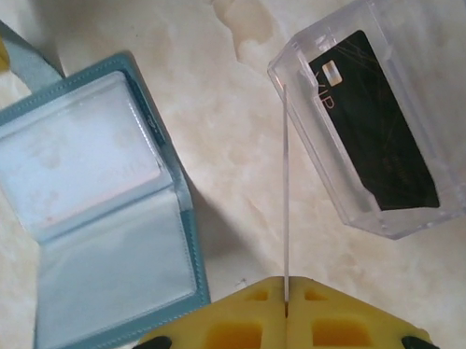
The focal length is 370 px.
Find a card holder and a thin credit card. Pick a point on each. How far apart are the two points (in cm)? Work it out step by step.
Card holder: at (81, 154), depth ≈ 20.8 cm
Thin credit card: at (359, 102), depth ≈ 17.0 cm
Offset across the image ≈ 15.2 cm
Depth offset = 20.8 − 17.0 = 3.8 cm
Straight-line distance = √(offset across the image² + depth offset²) = √(15.2² + 3.8²) = 15.7 cm
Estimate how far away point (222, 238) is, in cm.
22.1
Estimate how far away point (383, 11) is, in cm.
19.8
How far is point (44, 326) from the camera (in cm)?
19.7
